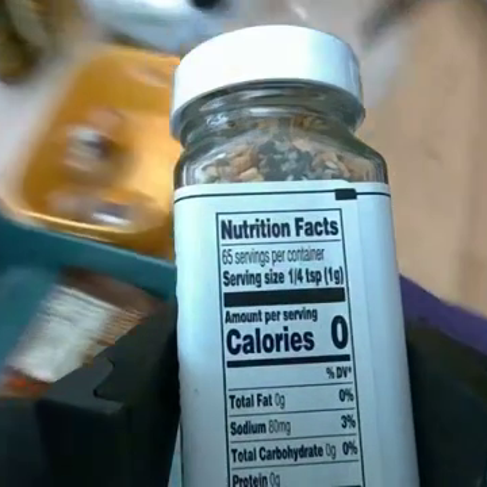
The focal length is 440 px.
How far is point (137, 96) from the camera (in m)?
0.36
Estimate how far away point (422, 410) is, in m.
0.08
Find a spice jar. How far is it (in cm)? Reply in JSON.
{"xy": [296, 418], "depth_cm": 7.5}
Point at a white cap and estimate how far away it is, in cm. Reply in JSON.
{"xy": [269, 53], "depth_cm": 8.5}
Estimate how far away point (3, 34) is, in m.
0.36
